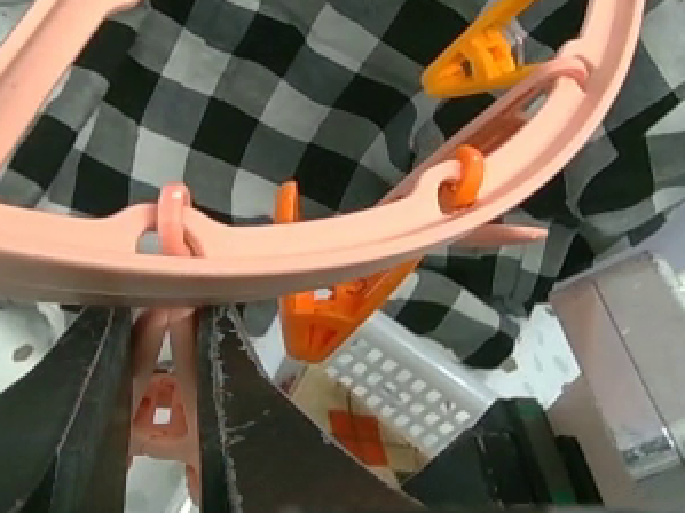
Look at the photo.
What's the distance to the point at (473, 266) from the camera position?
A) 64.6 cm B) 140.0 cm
A) 64.6 cm

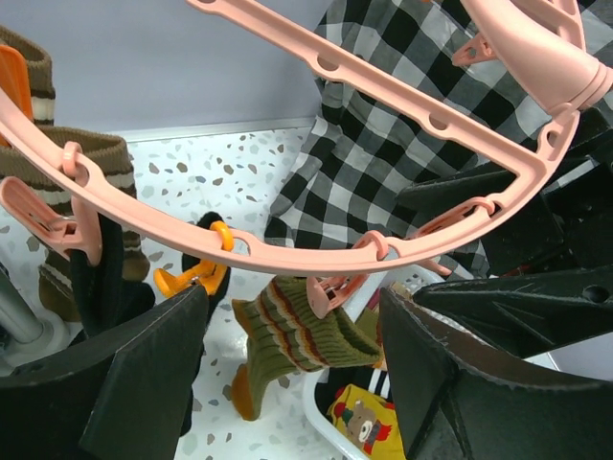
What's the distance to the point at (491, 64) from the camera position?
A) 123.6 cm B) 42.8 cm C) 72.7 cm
B) 42.8 cm

